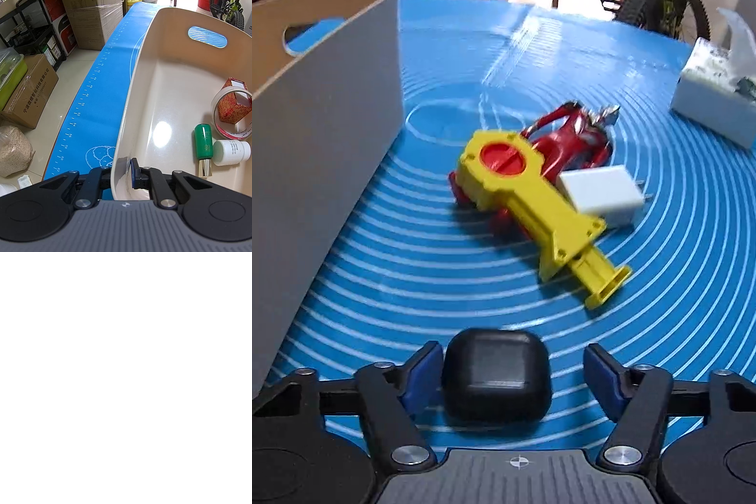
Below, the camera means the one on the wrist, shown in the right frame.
Ignore everything else; how wide is the white block at x=600, y=198?
a. 5.0 cm
b. 2.0 cm
c. 3.2 cm
Answer:
a.
For the log: distance between the yellow toy at x=530, y=200 and the black case at x=496, y=378?
a. 4.5 cm
b. 9.1 cm
Answer:
b.
Tell me which of the white block at x=600, y=198 and the black case at x=496, y=378 sits nearer to the lens.
a. the white block
b. the black case
Answer:
b.
Which is the more faraway one, the white tissue pack at x=720, y=99 or the yellow toy at x=530, y=200?
a. the white tissue pack
b. the yellow toy
Answer:
a.
